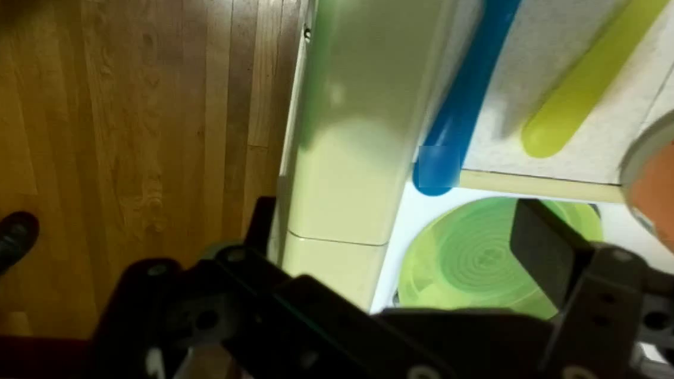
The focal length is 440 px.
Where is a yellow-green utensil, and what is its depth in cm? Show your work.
Pixel: (595, 82)
Edges: (593, 41), (624, 64)
Size in the image = sqrt((624 - 593)^2 + (64 - 41)^2) = 39 px
Actual size ≈ 1.8 cm
Depth = focal length * actual size / size in the image = 440 * 1.8 / 39 = 20.3 cm
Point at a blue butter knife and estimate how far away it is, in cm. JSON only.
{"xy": [475, 70], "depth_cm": 19.2}
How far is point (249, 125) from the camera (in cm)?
117.9
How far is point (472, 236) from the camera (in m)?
0.396
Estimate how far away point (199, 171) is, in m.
1.246
